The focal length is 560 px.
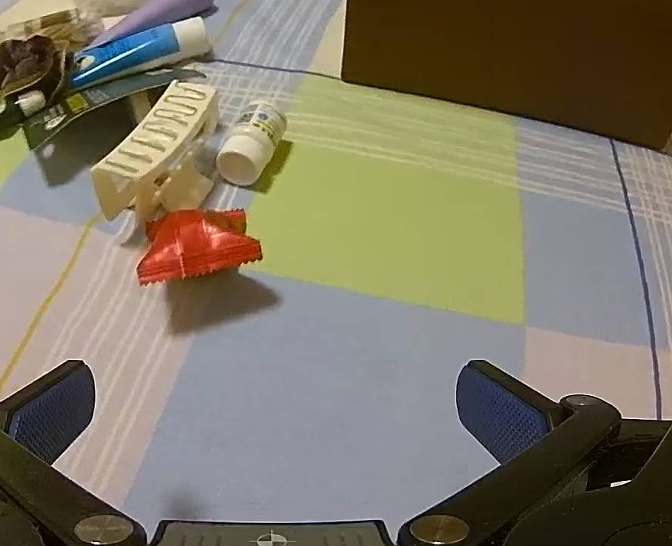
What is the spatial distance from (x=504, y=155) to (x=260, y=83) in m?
0.166

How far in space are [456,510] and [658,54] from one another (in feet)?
1.150

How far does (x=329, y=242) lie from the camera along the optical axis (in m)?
0.289

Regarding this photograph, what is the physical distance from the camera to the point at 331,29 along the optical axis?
418 millimetres

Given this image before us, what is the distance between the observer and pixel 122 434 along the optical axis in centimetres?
21.7

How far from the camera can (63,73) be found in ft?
1.061

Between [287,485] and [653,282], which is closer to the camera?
[287,485]

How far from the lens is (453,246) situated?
0.294m

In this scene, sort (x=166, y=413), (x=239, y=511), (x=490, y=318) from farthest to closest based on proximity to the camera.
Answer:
1. (x=490, y=318)
2. (x=166, y=413)
3. (x=239, y=511)

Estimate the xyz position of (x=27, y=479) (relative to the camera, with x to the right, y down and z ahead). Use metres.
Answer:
(-0.039, 0.028, 0.064)

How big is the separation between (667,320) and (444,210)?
14.2cm

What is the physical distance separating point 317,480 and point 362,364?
56 millimetres

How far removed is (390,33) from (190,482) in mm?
281

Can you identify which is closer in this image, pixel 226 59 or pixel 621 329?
pixel 621 329

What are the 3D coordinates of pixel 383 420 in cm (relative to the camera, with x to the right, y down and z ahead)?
(2.1, 6.1, 23.4)

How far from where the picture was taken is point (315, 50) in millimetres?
399

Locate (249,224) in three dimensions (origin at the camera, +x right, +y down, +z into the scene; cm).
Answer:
(-4.4, -2.5, 29.1)

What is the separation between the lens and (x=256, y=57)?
1.271 ft

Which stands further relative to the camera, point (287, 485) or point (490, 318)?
point (490, 318)

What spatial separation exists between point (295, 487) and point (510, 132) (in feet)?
0.857

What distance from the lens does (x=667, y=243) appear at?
311 mm

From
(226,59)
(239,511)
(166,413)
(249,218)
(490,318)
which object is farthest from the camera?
(226,59)

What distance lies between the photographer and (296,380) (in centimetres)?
24.1
